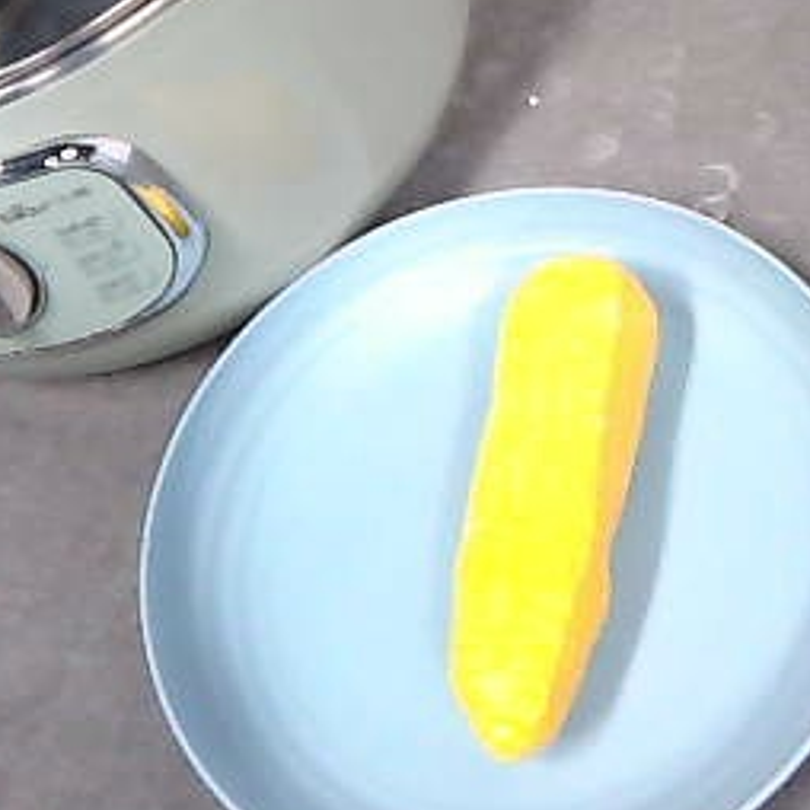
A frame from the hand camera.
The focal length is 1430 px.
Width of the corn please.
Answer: 3.8 centimeters.
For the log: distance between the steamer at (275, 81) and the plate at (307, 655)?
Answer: 15.6 centimeters.
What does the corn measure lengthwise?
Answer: 13.1 centimeters.
